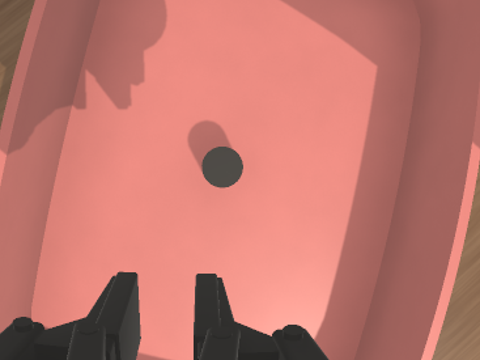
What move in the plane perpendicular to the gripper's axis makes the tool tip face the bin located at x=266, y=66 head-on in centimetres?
right 4.7 cm; up 7.2 cm
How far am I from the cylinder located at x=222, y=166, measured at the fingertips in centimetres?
~12.1 cm
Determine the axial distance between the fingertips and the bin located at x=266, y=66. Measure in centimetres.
~15.5 cm
